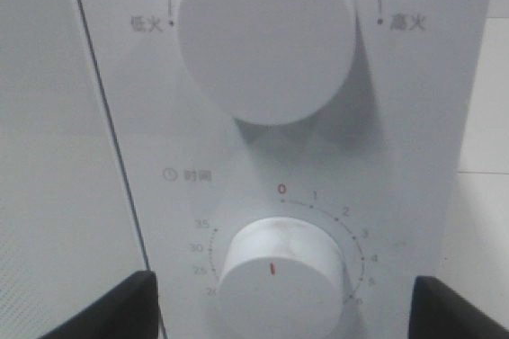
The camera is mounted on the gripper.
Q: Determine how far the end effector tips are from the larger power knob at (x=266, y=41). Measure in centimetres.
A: 6.8 cm in a straight line.
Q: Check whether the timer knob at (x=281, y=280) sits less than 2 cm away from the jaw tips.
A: yes
